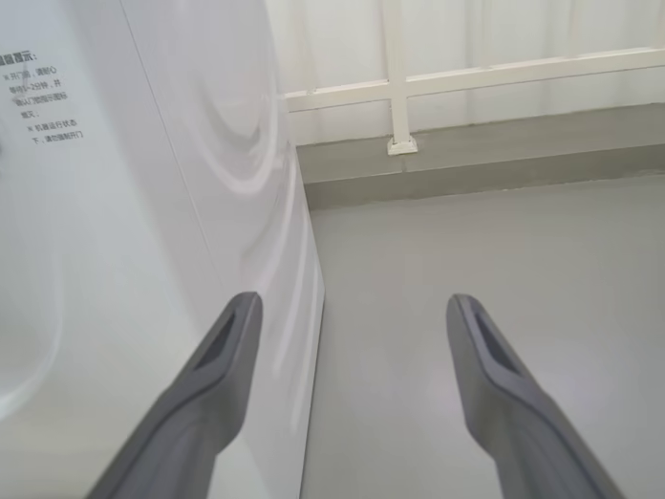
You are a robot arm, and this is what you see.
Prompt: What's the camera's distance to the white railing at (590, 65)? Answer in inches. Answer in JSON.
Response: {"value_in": 42.4}

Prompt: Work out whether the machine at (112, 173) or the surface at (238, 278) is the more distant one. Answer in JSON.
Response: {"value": "surface at (238, 278)"}

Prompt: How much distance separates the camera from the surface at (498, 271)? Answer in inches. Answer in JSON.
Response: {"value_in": 33.1}

